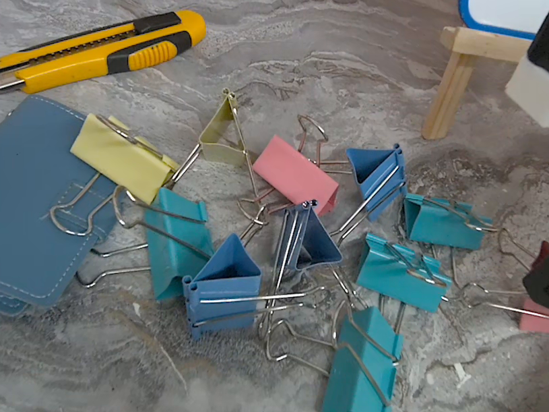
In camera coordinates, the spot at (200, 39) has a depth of 0.342 metres.
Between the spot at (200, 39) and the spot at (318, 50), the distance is 0.097 metres.
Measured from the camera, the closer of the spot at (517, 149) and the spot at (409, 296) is the spot at (409, 296).
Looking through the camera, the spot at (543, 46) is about 0.163 metres away.
